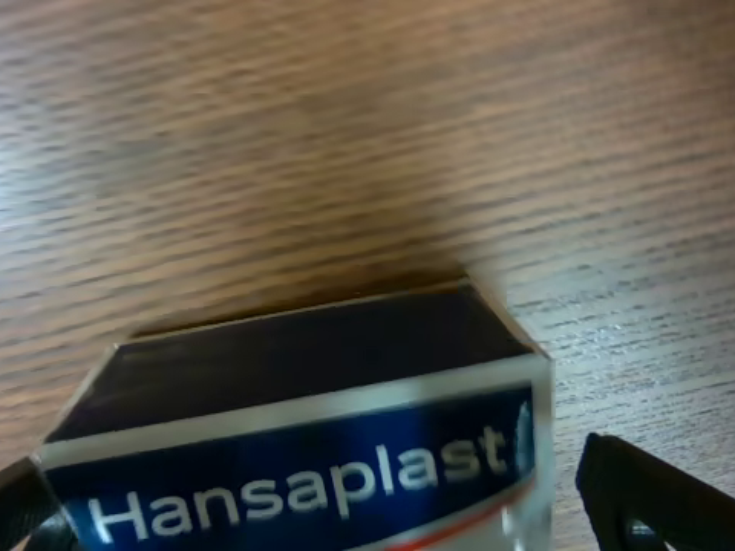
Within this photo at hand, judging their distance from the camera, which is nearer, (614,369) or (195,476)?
(195,476)

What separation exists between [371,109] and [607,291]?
2.65 inches

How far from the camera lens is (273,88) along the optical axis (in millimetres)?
91

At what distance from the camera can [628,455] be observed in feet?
0.272

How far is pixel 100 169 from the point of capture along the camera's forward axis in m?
0.092

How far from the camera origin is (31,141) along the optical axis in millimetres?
89

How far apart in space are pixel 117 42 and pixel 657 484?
0.372 ft

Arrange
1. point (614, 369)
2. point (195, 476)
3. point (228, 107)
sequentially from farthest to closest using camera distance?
point (614, 369), point (228, 107), point (195, 476)

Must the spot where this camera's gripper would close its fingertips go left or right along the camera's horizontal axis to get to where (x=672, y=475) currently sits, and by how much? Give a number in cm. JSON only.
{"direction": "right", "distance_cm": 4.8}

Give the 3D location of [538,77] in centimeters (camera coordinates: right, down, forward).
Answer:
(3.3, -3.8, 9.5)

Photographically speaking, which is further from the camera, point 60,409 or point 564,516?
point 564,516

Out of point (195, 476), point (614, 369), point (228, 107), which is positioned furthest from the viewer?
point (614, 369)

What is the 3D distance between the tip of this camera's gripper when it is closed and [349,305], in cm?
3.0

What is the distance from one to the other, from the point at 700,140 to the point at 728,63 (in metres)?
0.015

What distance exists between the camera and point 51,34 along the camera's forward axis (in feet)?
0.274

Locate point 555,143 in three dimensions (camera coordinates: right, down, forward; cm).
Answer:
(3.8, -2.7, 10.0)

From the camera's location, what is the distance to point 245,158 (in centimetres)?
9.5

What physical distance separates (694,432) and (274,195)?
0.408 ft

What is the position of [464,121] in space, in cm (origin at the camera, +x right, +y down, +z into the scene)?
(1.9, -3.0, 9.7)

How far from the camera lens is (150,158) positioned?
0.304ft

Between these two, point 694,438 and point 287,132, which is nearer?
point 287,132

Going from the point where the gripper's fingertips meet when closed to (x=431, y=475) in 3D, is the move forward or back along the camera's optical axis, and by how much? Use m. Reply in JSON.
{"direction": "back", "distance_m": 0.020}

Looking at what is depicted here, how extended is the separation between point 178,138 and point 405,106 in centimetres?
4.3

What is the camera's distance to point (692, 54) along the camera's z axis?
0.097 m

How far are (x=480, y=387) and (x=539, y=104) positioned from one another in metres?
0.058

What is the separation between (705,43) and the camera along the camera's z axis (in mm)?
97

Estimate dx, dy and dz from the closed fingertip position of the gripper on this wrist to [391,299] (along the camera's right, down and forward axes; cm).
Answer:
(0.8, -2.9, 1.1)
